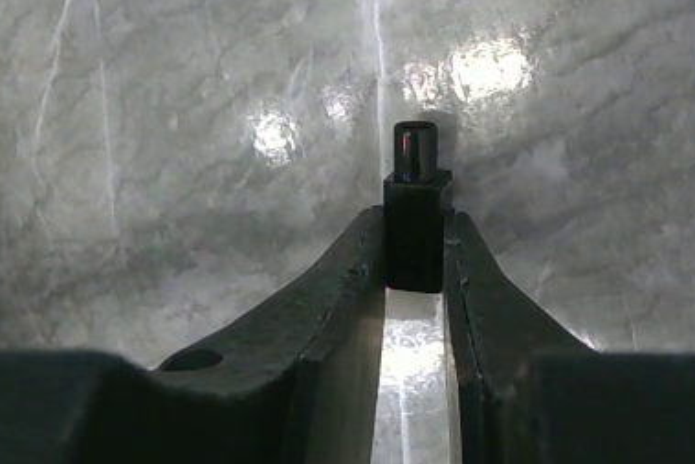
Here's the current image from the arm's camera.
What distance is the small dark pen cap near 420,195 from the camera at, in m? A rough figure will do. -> 0.14
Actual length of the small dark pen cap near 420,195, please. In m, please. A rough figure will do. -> 0.03
